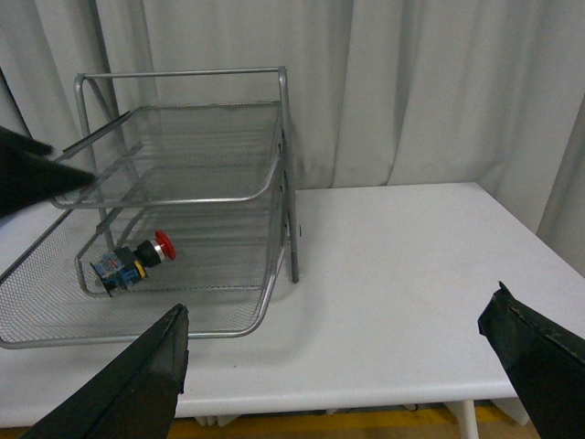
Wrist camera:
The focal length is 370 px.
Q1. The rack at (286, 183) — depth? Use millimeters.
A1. 481mm or so.

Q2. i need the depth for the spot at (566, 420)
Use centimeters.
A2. It's about 7.5cm away.

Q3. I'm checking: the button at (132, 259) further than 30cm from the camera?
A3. yes

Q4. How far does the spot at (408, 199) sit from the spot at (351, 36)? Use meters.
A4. Roughly 0.315m.

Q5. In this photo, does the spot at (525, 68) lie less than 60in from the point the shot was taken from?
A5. yes

